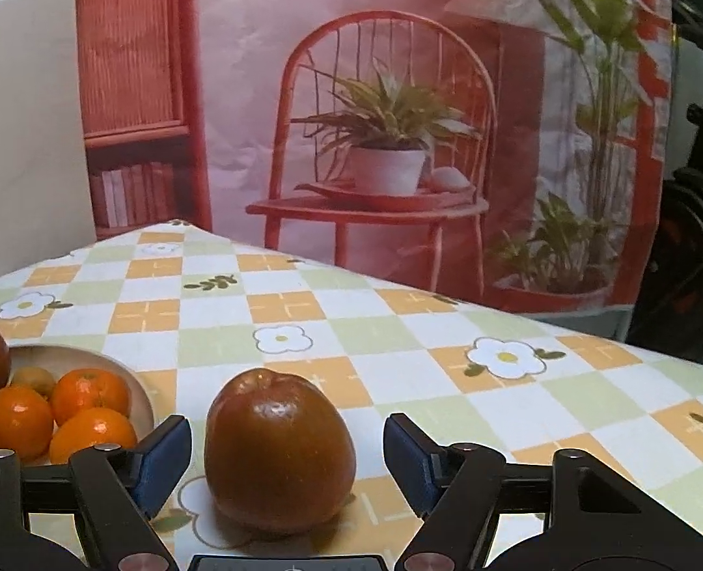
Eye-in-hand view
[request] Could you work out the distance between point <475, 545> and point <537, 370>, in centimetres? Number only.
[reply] 26.8
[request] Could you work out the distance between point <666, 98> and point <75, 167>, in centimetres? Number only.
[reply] 140.3
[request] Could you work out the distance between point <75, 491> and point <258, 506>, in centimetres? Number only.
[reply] 9.6
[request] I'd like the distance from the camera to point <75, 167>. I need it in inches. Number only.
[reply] 38.4
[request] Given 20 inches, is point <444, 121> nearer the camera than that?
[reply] no
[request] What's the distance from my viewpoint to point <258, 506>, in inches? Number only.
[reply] 6.3
